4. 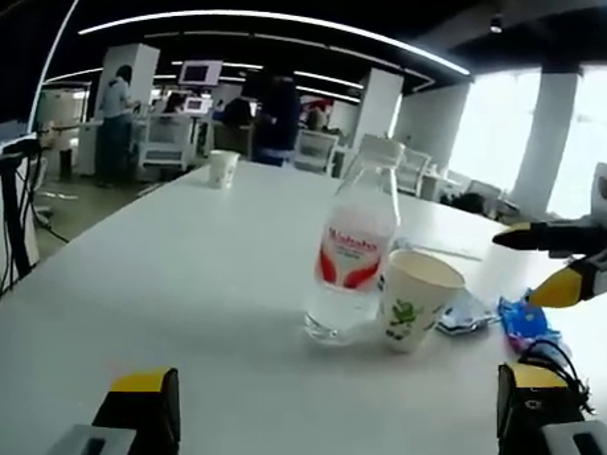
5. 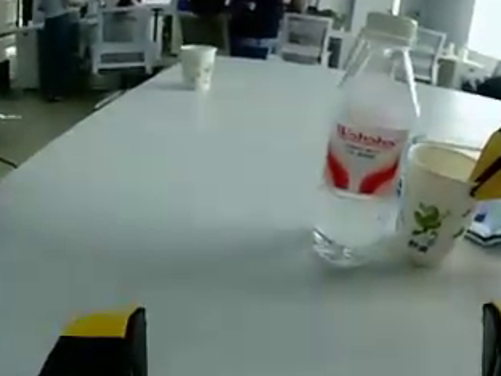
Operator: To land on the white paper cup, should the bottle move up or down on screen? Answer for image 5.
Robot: down
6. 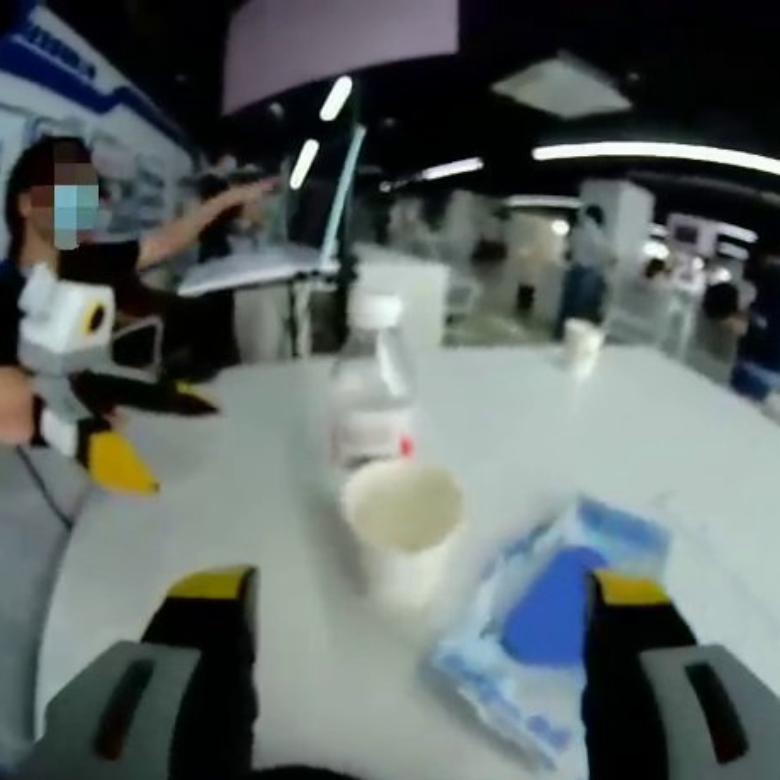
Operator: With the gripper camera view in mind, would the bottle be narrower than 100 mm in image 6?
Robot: yes
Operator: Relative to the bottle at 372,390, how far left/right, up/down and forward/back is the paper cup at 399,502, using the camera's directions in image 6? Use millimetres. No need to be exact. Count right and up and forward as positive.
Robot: (15, -71, 21)
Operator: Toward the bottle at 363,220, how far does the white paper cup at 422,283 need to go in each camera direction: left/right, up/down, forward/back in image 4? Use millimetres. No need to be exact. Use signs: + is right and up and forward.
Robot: (-52, 48, -23)
